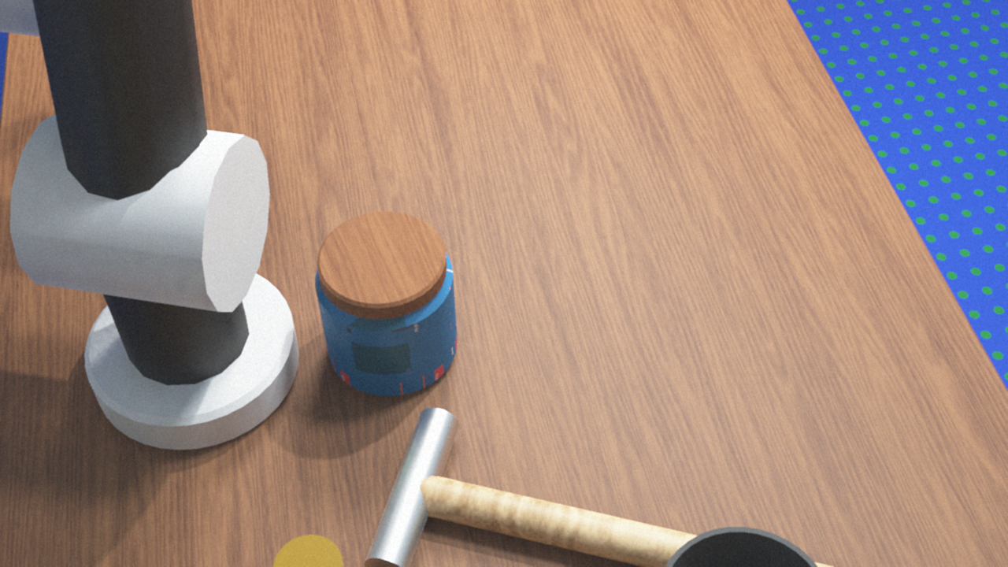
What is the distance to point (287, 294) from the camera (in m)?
0.896

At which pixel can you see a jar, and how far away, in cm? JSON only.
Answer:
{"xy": [387, 303], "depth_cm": 76.5}

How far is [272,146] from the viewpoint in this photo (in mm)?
996

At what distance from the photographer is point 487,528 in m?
0.760

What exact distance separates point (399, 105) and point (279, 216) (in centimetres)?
15.0

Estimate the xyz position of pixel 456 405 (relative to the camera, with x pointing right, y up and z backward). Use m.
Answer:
(-0.032, -0.082, -0.832)

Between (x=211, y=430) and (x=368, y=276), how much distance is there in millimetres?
143

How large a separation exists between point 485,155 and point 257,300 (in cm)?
23.5

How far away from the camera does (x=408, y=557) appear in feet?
2.423

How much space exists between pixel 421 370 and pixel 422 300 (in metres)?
0.064

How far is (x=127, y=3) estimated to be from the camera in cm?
62.2

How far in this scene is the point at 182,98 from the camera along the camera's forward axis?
672 millimetres

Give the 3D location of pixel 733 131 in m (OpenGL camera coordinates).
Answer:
(0.184, 0.122, -1.000)

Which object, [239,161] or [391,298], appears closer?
[239,161]

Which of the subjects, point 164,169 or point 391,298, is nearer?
point 164,169

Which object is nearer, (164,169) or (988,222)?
(164,169)

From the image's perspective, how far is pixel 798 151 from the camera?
984mm

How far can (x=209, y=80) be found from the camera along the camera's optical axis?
3.441 ft
